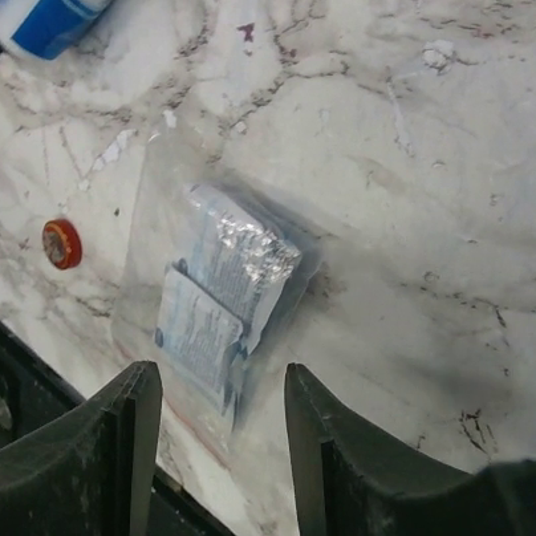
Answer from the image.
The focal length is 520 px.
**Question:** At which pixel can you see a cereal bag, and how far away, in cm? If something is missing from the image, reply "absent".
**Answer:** absent

**Question:** How far off is the bag near x=223, y=292 from the hand's fingertips in cm? If something is missing from the image, reply "absent".
**Answer:** about 4.3 cm

